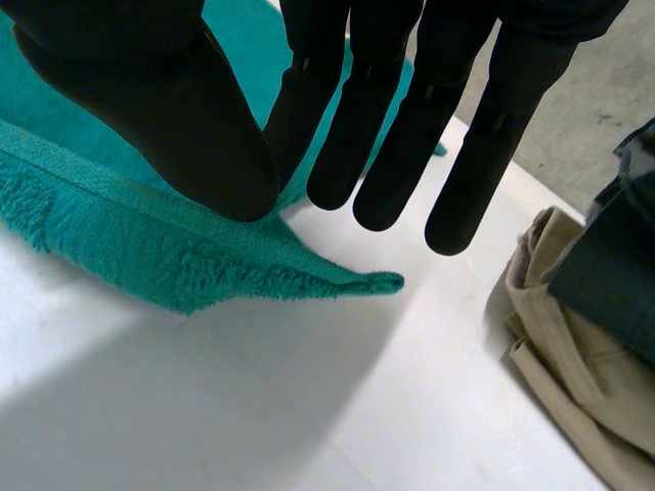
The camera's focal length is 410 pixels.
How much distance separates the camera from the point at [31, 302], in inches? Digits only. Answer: 4.8
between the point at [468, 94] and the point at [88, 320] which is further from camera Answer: point at [468, 94]
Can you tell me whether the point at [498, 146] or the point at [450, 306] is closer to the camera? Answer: point at [498, 146]
